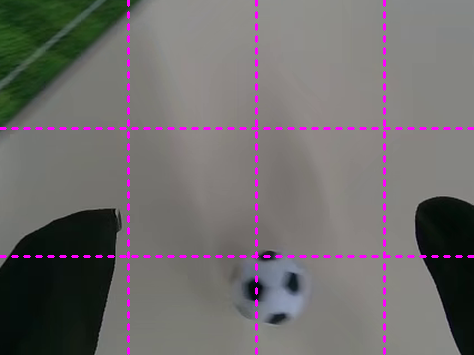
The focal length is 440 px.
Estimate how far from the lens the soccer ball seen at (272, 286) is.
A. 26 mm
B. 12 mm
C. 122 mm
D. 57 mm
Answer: C
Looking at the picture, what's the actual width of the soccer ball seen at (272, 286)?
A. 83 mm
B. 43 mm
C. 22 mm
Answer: C
